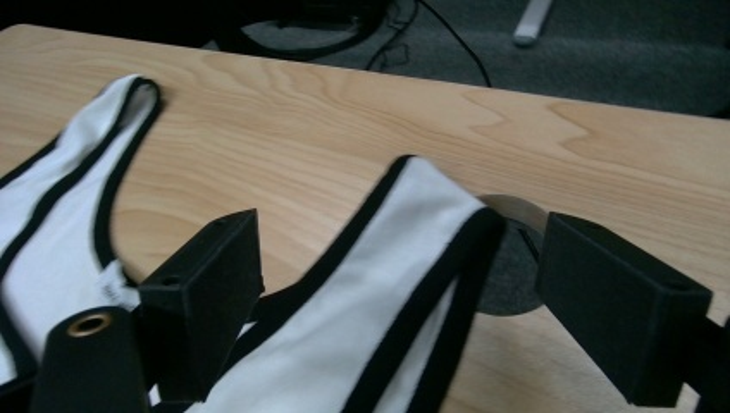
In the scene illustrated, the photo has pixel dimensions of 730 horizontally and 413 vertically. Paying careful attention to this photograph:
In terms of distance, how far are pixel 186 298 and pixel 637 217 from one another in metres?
0.149

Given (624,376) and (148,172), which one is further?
(148,172)

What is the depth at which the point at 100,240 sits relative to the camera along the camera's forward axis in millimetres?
191

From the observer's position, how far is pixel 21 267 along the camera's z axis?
7.59 inches

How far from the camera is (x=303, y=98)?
8.60 inches

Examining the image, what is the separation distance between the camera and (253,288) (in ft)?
0.310

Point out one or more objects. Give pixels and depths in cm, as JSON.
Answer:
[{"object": "round grey cap", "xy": [508, 276], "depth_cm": 13.9}]

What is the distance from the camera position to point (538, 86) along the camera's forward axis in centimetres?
115.2

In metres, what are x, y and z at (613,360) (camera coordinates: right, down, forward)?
(0.049, 0.030, 0.072)

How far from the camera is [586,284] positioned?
8.1 cm

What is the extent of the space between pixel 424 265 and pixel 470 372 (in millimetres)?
38

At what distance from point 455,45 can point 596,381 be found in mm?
1421

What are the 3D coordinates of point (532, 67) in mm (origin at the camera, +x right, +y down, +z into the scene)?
(544, -446, 1203)

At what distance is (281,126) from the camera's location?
0.689 ft

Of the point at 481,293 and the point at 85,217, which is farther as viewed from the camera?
the point at 85,217

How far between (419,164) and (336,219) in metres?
0.044

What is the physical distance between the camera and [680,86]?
102.2 cm

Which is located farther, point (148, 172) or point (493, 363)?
point (148, 172)
